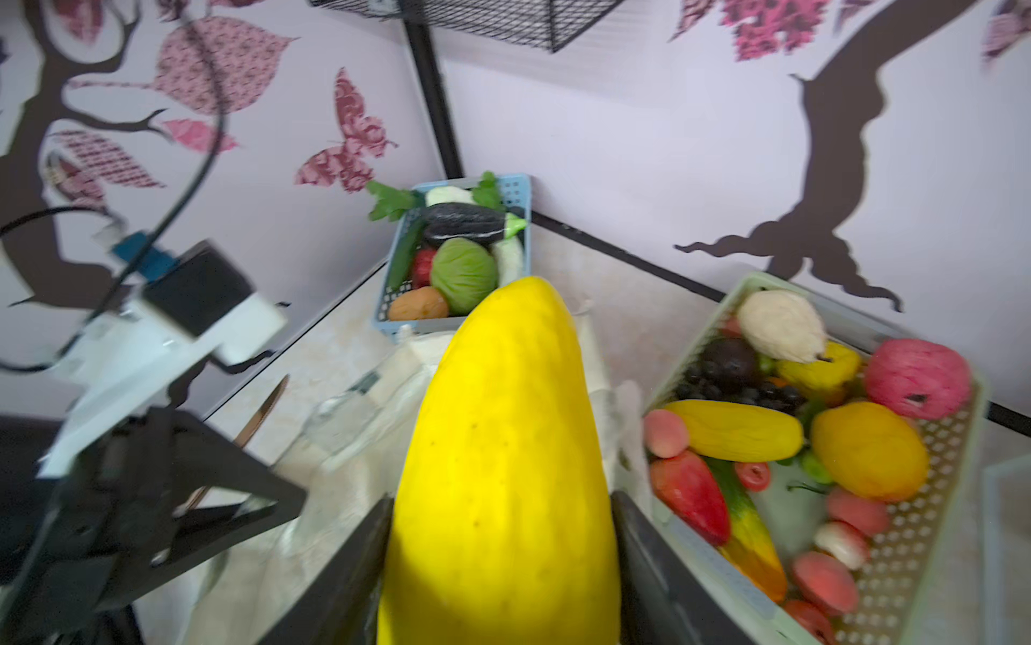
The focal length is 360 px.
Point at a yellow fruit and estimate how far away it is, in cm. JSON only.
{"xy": [502, 558], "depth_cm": 6.8}
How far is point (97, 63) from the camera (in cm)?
36.3
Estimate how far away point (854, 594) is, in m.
0.29
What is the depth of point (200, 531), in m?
0.18
